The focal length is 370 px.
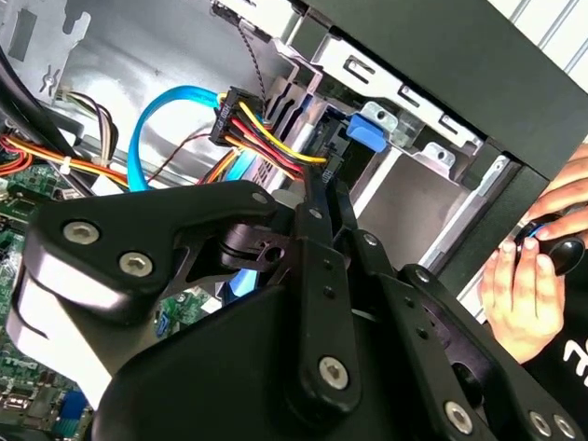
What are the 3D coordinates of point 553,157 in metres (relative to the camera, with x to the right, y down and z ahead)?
(0.112, -0.028, 0.158)

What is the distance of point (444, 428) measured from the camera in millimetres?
60

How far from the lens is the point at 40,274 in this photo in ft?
0.219

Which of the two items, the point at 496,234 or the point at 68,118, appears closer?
the point at 496,234

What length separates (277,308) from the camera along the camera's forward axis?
0.084 metres

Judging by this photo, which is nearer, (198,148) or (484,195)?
(484,195)

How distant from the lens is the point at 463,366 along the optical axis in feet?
0.321

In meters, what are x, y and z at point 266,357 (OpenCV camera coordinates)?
(-0.005, 0.026, 0.071)

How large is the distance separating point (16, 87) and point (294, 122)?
0.126 m

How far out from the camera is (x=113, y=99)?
0.272 meters

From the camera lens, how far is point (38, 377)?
0.344 m

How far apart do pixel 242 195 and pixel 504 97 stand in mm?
110

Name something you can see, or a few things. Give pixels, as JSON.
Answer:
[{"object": "blue data cable", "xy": [136, 148]}]

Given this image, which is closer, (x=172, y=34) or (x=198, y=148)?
(x=172, y=34)

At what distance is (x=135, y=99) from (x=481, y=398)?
0.928 feet

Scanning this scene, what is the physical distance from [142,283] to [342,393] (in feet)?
0.133

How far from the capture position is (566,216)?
14.19 inches

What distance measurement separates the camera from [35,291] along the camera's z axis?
6.9cm
